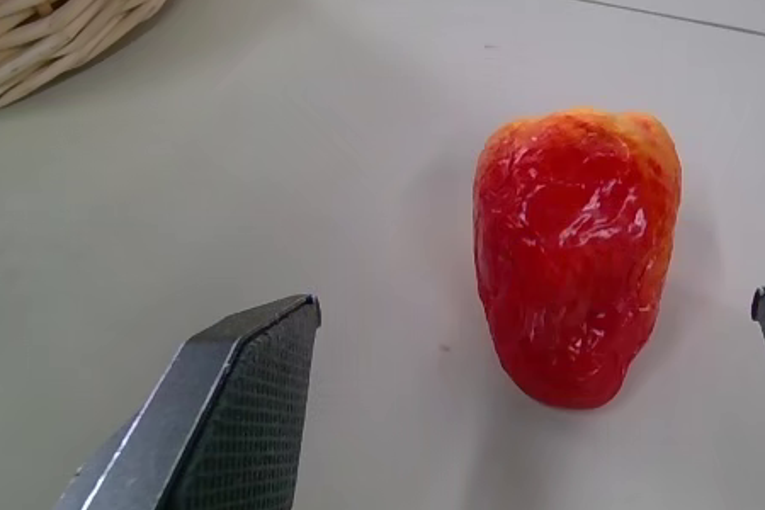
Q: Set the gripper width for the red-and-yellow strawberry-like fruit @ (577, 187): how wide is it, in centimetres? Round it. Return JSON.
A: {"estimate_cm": 5}
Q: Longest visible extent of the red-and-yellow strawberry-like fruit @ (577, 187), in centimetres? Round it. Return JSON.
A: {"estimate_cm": 7}
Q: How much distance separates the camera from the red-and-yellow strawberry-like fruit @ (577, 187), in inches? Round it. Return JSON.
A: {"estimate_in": 6}
